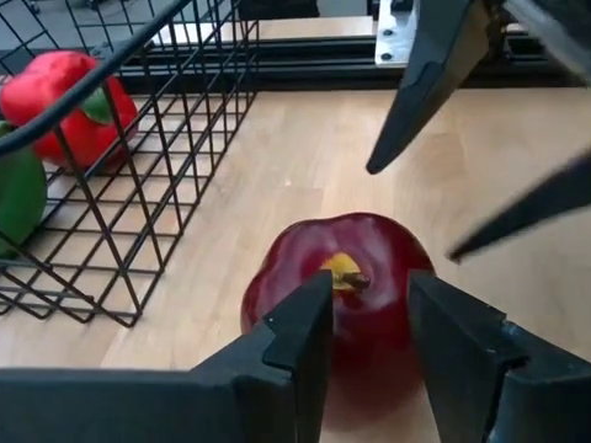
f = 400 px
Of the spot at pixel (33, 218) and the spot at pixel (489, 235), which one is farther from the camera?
spot at pixel (33, 218)
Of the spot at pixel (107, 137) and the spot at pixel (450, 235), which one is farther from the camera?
spot at pixel (107, 137)
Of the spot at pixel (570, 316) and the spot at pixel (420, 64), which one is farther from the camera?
spot at pixel (570, 316)
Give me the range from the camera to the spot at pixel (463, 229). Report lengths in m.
0.223
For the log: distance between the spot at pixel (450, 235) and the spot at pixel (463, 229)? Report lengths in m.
0.009
